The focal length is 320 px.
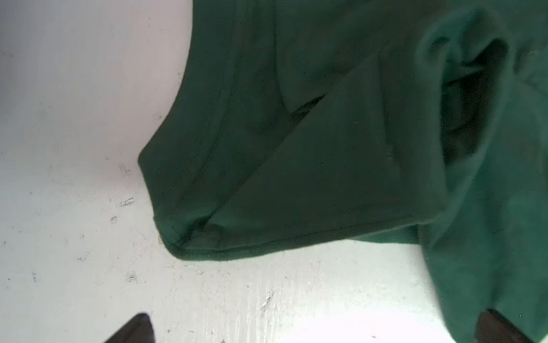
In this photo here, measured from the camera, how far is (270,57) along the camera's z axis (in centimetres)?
17.5

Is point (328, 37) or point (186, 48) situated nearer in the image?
point (328, 37)

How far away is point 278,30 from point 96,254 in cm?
15.4

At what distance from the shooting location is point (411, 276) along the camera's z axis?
0.178 meters

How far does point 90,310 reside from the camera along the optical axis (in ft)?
0.647

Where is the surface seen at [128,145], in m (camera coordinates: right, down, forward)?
(-0.080, -0.014, 0.191)

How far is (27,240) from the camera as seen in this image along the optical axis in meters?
0.199

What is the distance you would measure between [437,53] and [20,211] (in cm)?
22.6

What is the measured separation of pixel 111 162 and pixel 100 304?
0.074 meters

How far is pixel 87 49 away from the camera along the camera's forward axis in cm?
19.0

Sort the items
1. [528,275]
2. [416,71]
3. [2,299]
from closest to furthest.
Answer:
[416,71]
[528,275]
[2,299]

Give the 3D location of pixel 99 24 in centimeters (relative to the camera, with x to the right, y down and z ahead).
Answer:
(-9.7, -7.8, 18.9)

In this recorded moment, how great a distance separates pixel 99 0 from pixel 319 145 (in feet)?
0.488

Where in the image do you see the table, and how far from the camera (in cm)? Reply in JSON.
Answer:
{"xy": [46, 267], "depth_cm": 19.9}

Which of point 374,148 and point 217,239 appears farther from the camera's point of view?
point 217,239

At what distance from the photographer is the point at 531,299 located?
0.478 ft

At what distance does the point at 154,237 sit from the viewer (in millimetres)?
192

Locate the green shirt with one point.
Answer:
(345,67)

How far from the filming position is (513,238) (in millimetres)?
140
